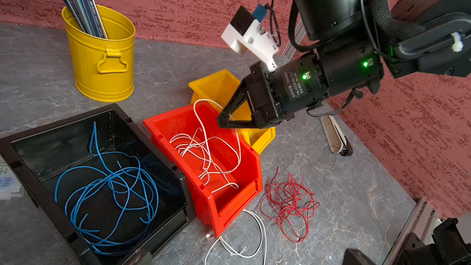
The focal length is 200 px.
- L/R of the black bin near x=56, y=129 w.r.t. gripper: left
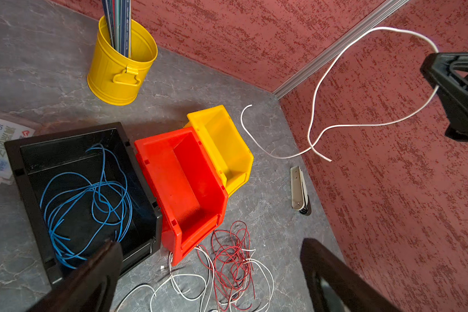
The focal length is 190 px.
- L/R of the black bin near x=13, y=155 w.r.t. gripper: left
